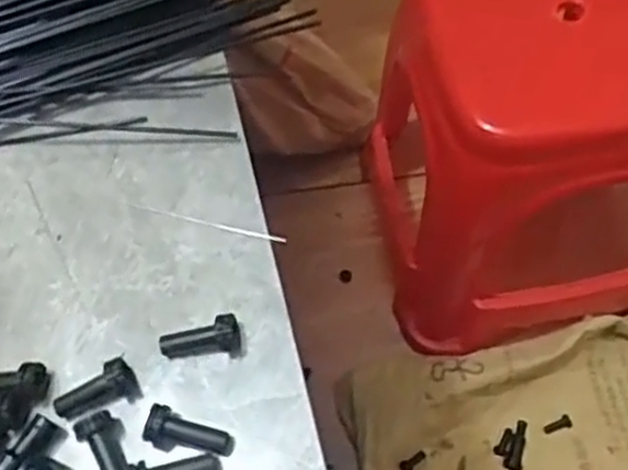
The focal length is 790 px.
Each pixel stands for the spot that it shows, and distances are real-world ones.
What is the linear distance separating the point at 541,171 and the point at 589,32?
29.1cm

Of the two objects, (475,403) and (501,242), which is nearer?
(501,242)

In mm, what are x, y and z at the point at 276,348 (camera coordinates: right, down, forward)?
(-18, 56, 389)

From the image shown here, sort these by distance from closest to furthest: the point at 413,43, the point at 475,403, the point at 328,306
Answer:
1. the point at 413,43
2. the point at 475,403
3. the point at 328,306

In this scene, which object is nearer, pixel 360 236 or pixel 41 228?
pixel 41 228

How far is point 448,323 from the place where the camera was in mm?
1267

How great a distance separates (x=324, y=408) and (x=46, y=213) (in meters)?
0.854

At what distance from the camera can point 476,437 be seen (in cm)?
117.1

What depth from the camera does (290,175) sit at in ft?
4.619

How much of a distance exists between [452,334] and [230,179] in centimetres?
92.0

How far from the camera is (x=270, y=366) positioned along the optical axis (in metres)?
0.387

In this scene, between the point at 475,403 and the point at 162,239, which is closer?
the point at 162,239

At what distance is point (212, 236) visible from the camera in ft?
1.367

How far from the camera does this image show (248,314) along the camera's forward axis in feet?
1.303

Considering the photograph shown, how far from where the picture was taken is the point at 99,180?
440mm

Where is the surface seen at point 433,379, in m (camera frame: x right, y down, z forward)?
(0.172, 0.208, 1.152)

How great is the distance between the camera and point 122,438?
382 mm

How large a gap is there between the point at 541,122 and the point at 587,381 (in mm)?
396

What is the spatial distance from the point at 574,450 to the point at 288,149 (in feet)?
2.117

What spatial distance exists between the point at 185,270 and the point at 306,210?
1.019 m

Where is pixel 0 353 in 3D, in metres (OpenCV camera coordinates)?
(-0.158, 0.060, 0.398)

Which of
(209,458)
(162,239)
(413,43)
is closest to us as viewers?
(209,458)

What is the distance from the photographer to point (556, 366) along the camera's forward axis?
3.943ft
